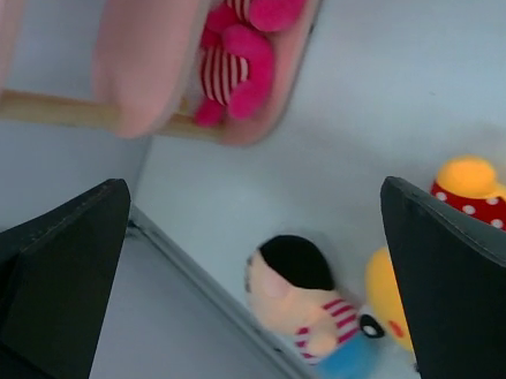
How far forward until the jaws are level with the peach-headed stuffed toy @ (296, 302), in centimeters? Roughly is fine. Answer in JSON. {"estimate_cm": 8}
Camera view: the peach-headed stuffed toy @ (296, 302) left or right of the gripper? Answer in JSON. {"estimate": "right"}
